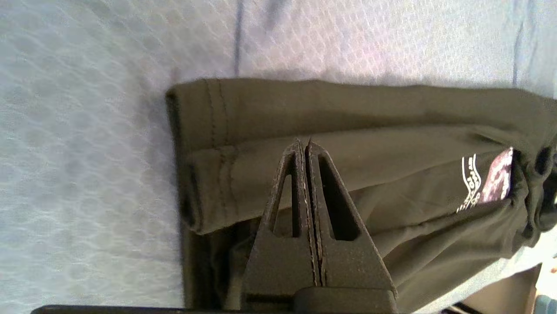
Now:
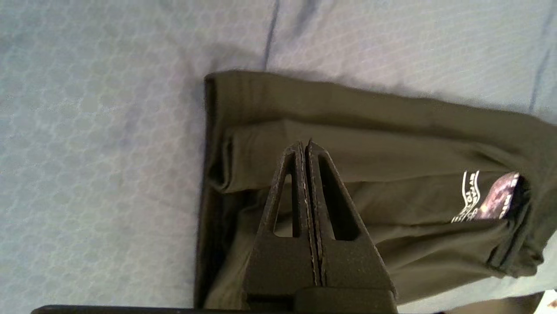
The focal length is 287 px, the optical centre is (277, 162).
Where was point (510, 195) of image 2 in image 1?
[507, 173]
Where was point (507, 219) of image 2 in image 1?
[509, 198]
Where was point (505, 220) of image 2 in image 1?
[508, 200]
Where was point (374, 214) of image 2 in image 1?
[381, 219]
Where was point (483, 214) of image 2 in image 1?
[485, 198]
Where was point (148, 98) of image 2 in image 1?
[92, 128]
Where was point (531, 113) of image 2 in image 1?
[514, 87]
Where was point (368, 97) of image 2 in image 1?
[358, 91]
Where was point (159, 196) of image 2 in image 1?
[127, 248]
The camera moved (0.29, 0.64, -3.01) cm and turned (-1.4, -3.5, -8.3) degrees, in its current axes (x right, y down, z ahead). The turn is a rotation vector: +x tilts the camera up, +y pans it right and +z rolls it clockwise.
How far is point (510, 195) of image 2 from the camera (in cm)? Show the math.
Same point in image 1: (507, 173)
Lens distortion: small
Without the rotation = (507, 173) rotated by (1.4, 3.5, 8.3) degrees = (533, 202)
Parallax in x = 533 − 510 = 23 px
Pixels from centre = 533 − 277 = 256 px
Depth = (focal length × move right − pixels from centre × move ahead) ÷ parallax = (287 × 0.29 − 256 × (-3.01)) ÷ 23 = (83.23 − (-770.56)) ÷ 23 = 853.79 ÷ 23 = 37.1 cm
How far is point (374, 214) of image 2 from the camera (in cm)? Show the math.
Same point in image 1: (381, 219)
Lens distortion: small
Without the rotation = (381, 219) rotated by (1.4, 3.5, 8.3) degrees = (392, 229)
Parallax in x = 392 − 374 = 18 px
Pixels from centre = 392 − 277 = 115 px
Depth = (focal length × move right − pixels from centre × move ahead) ÷ parallax = (287 × 0.29 − 115 × (-3.01)) ÷ 18 = (83.23 − (-346.15)) ÷ 18 = 429.38 ÷ 18 = 23.9 cm
